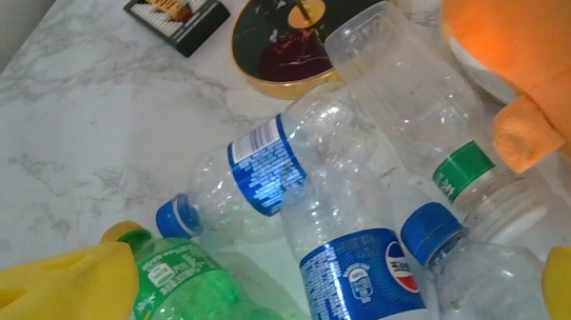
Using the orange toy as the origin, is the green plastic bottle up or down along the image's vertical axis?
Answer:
down
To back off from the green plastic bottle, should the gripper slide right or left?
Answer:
right
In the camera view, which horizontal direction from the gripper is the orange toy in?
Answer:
right
